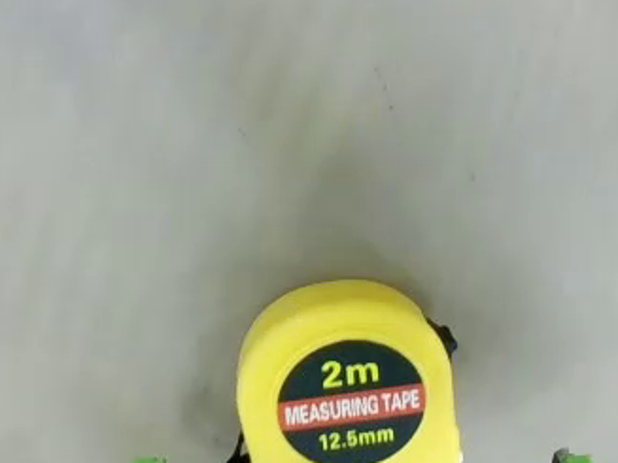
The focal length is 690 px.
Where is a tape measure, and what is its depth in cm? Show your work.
Position in the image: (344, 369)
Edges: (236, 391), (451, 380)
Size in the image = √((451 − 236)² + (391 − 380)²) = 215 px
Physical size ≈ 5.7 cm
Depth = focal length × physical size ÷ size in the image = 690 × 5.7 ÷ 215 = 18.3 cm
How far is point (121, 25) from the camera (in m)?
0.160
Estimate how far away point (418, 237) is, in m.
0.188
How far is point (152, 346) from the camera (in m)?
0.190
